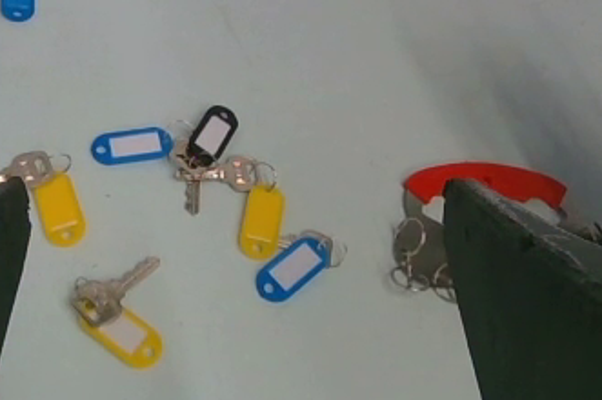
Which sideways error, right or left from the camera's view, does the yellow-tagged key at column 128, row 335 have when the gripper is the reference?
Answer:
Left
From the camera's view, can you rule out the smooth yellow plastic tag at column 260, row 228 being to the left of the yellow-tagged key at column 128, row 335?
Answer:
Yes
